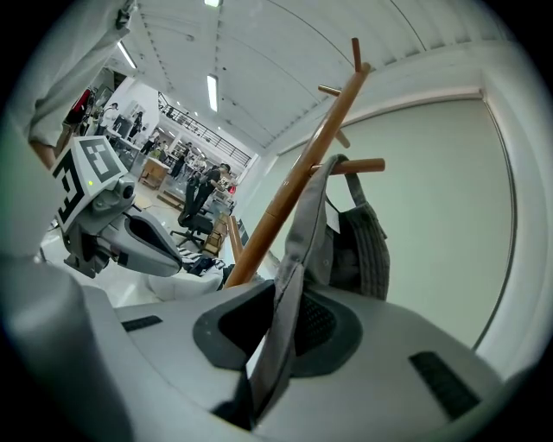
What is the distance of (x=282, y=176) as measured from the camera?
2318 millimetres

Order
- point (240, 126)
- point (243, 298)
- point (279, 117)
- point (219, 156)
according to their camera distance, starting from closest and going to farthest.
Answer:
point (243, 298) → point (279, 117) → point (240, 126) → point (219, 156)

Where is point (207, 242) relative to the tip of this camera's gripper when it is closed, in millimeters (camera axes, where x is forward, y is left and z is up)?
(2700, 1652, -518)

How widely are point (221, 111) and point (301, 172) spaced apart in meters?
4.056

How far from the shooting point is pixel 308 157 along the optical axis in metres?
0.179

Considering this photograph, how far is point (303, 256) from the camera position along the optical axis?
0.314ft

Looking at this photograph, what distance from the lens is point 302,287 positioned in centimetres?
8.3

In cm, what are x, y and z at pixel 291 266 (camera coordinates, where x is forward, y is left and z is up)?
(9.6, -1.0, -3.7)

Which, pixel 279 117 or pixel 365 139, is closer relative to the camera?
pixel 365 139

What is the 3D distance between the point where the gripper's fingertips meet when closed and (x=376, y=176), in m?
0.943

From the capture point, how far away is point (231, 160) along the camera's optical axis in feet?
16.019

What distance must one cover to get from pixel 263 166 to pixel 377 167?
156.49 inches

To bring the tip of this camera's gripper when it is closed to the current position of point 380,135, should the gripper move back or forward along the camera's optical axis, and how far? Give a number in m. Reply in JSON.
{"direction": "forward", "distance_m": 0.691}

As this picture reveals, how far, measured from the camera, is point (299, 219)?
4.33 inches

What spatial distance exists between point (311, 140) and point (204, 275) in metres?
1.538

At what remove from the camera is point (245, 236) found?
2.426m

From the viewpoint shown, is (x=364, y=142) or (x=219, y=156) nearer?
(x=364, y=142)

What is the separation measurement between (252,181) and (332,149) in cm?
289.7

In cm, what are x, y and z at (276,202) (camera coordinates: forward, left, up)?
(17.7, 0.3, 2.1)

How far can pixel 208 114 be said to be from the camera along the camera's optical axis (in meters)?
3.050

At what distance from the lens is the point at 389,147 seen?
0.699 meters

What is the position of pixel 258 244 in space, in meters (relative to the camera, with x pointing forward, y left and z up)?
(0.174, 0.027, -0.037)

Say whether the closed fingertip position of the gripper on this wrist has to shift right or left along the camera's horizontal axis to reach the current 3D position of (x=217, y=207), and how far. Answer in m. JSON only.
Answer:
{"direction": "left", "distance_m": 1.594}

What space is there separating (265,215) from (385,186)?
818 mm

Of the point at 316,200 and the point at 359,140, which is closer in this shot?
the point at 316,200

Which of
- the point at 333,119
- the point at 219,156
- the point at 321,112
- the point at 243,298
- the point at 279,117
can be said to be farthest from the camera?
the point at 219,156

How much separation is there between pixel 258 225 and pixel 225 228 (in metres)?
3.268
